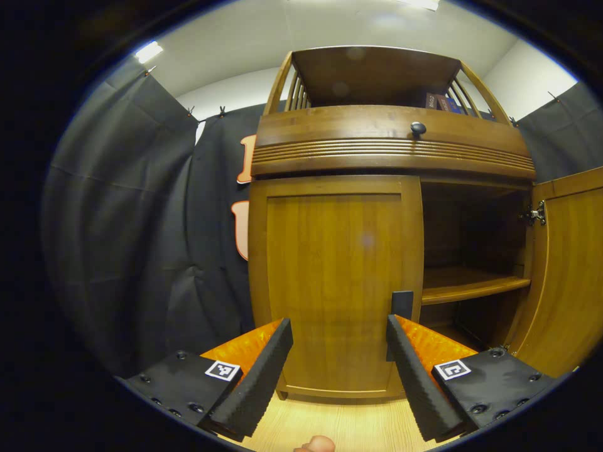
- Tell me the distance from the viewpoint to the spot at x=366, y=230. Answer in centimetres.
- About 29.0 centimetres
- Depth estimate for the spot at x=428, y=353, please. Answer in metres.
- About 0.072 metres
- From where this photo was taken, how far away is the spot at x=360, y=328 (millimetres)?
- About 274 millimetres
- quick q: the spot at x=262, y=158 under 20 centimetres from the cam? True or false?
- False
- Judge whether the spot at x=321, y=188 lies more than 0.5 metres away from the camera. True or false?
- False
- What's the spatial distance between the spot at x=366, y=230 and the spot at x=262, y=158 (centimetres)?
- About 22.5 centimetres
